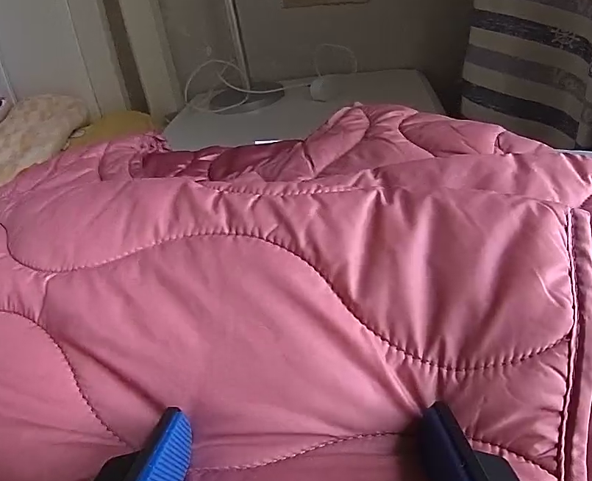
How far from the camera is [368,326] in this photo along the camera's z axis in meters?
0.116

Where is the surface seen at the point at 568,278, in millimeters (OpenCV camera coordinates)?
(80, 9, 116)

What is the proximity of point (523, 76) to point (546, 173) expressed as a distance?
519 mm

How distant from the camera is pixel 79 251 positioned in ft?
0.497

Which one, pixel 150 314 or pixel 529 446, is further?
pixel 150 314

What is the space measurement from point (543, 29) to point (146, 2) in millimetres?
755

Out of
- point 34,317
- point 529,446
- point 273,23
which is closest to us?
point 529,446

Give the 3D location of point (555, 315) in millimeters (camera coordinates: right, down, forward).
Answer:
(71, 19, 109)

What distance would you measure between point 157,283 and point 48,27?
105.1 centimetres

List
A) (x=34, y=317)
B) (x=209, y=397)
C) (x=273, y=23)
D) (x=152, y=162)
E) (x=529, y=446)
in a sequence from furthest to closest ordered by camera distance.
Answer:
(x=273, y=23) > (x=152, y=162) > (x=34, y=317) > (x=209, y=397) > (x=529, y=446)

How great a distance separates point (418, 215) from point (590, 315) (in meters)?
0.061

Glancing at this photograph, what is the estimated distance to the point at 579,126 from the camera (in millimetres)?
477

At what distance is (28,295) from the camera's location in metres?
0.139

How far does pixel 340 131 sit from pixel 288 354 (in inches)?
7.50

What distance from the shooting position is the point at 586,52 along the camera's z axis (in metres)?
0.465

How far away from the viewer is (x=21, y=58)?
910 mm

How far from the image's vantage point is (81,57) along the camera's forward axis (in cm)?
91.8

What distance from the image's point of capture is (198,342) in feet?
0.389

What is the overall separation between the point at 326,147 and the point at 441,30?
77.8cm

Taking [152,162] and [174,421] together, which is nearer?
[174,421]

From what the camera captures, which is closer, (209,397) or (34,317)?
(209,397)

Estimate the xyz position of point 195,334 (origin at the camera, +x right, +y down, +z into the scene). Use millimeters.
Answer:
(-27, 25, 120)

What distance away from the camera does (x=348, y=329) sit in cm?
11.5
